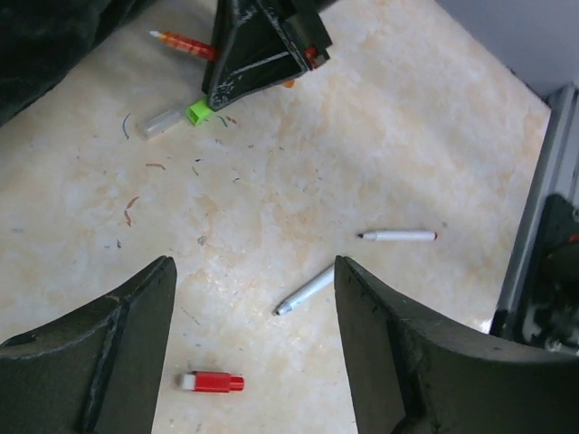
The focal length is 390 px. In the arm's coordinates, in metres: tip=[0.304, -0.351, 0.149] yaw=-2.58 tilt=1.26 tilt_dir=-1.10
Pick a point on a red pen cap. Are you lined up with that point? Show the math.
Red pen cap: pixel (201, 382)
Spot straight below the gripper: (196, 314)
Gap right in the image ≈ 0.004 m
Gap up in the image ≈ -0.043 m
Image right, in the arm's axes = (cos(yaw), sin(yaw)) = (cos(-2.58), sin(-2.58)) = (-0.846, -0.533)
Image up, in the arm's axes = (-sin(yaw), cos(yaw)) = (0.533, -0.846)
Move = gap right × image right + gap up × image up = 0.004 × (-0.846, -0.533) + (-0.043) × (0.533, -0.846) = (-0.026, 0.034) m
Target = tip + move = (0.304, -0.351) + (-0.026, 0.034) = (0.278, -0.317) m
Length of the move = √((-0.026)² + 0.034²) = 0.043 m
Lined up (within 0.02 m)? 0.043 ≥ 0.02, so no
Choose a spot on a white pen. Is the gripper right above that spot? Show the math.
White pen: pixel (387, 234)
Spot straight below the gripper: (196, 314)
Gap right in the image ≈ 0.167 m
Gap up in the image ≈ 0.078 m
Image right, in the arm's axes = (cos(yaw), sin(yaw)) = (cos(-2.58), sin(-2.58)) = (-0.846, -0.533)
Image up, in the arm's axes = (-sin(yaw), cos(yaw)) = (0.533, -0.846)
Move = gap right × image right + gap up × image up = 0.167 × (-0.846, -0.533) + 0.078 × (0.533, -0.846) = (-0.100, -0.155) m
Target = tip + move = (0.304, -0.351) + (-0.100, -0.155) = (0.204, -0.506) m
Length of the move = √((-0.100)² + (-0.155)²) = 0.184 m
Lined up (within 0.02 m)? 0.184 ≥ 0.02, so no
